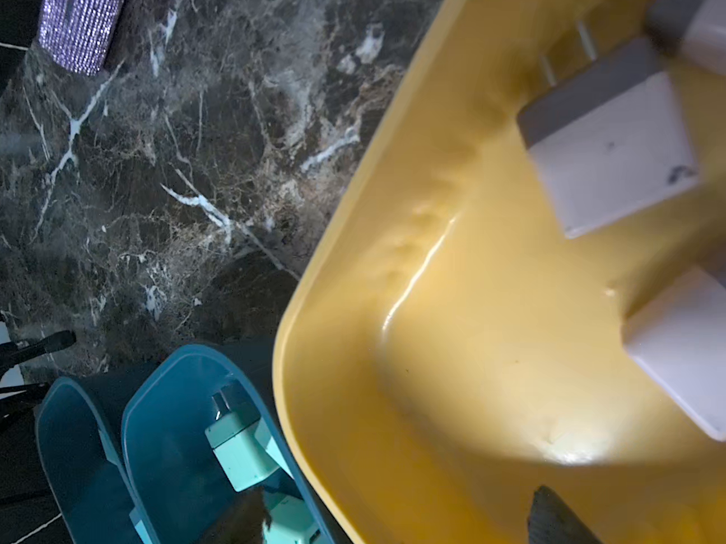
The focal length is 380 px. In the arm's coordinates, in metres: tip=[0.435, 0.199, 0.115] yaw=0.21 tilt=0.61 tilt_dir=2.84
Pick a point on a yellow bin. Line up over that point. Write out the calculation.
Yellow bin: pixel (468, 327)
Spot straight below the gripper: (499, 374)
Offset right in the image ≈ -0.015 m
Offset up in the image ≈ 0.019 m
Image right, in the arm's axes = (cos(yaw), sin(yaw)) = (cos(0.21), sin(0.21)) = (0.978, 0.208)
Image up, in the arm's axes = (-sin(yaw), cos(yaw)) = (-0.208, 0.978)
Move = offset right · image right + offset up · image up = -0.015 · (0.978, 0.208) + 0.019 · (-0.208, 0.978) = (-0.019, 0.015) m
New position = tip + move = (0.435, 0.199) + (-0.019, 0.015) = (0.416, 0.214) m
Distance to move = √((-0.019)² + 0.015²) = 0.024 m
Lined up already (within 0.02 m)? 0.024 ≥ 0.02, so no
